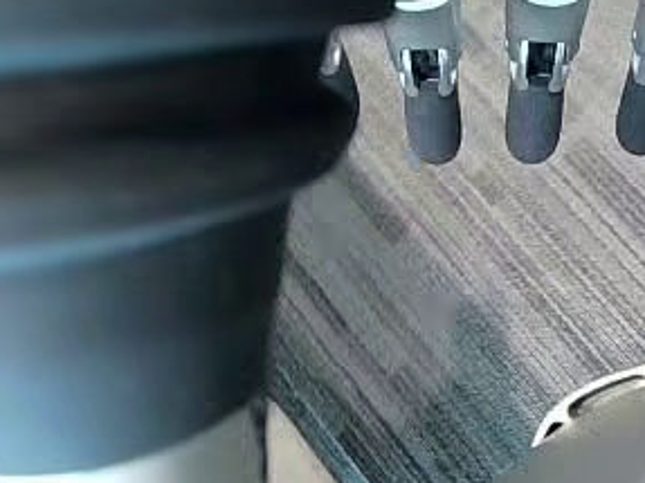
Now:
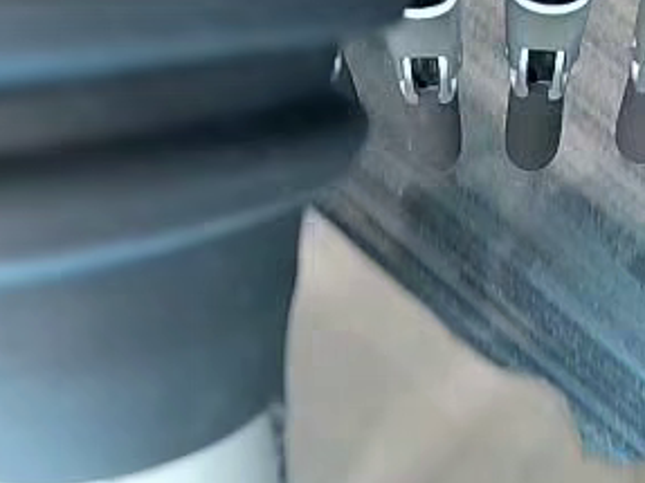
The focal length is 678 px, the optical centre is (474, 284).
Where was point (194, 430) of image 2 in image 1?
on the gripper
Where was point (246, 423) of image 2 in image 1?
on the gripper
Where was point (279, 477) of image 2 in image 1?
on the gripper
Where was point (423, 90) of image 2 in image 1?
on the gripper
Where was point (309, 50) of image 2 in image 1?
on the gripper
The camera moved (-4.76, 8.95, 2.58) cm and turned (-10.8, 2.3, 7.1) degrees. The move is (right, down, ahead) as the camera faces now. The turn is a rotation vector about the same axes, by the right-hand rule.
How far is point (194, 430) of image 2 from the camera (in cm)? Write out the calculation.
Match in image 1: it moves with the camera, so can't triangulate
Estimated depth ≈ 6.2 cm
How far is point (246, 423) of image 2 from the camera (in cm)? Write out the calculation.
Match in image 1: it moves with the camera, so can't triangulate
Estimated depth ≈ 6.6 cm
